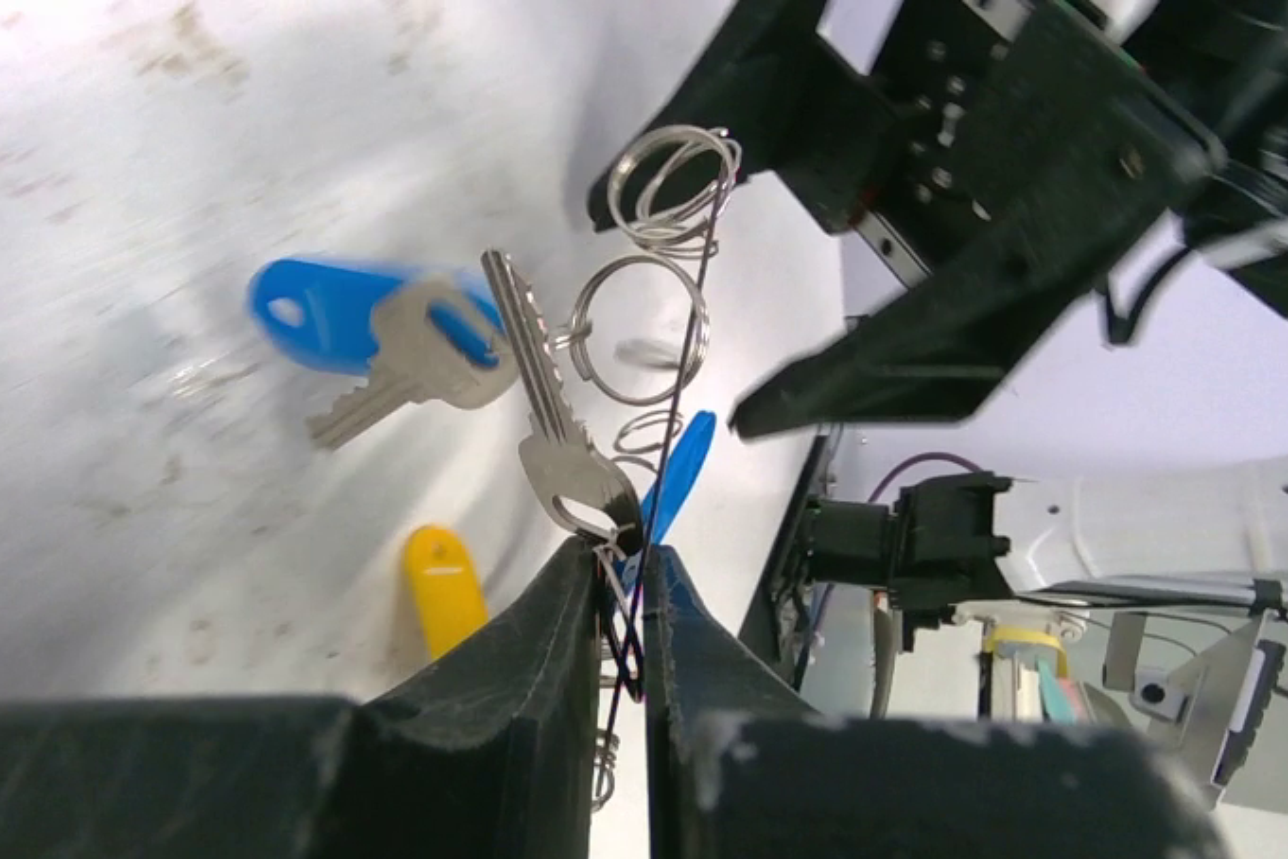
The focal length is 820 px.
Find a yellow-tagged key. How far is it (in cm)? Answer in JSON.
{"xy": [449, 596], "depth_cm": 21.3}
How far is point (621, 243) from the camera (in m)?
0.311
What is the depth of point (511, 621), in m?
0.102
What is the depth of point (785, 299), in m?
0.555
